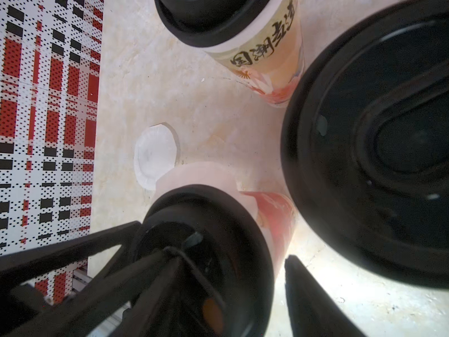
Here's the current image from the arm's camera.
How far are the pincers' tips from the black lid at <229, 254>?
around 0.023m
